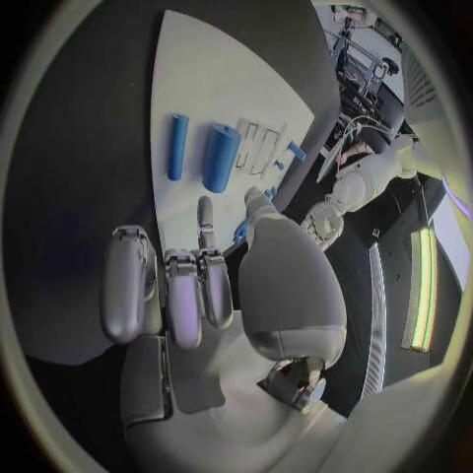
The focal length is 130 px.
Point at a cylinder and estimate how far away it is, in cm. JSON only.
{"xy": [224, 142], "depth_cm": 11.7}
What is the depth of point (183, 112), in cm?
9.6
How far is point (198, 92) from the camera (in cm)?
9.1
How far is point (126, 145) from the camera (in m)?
0.08
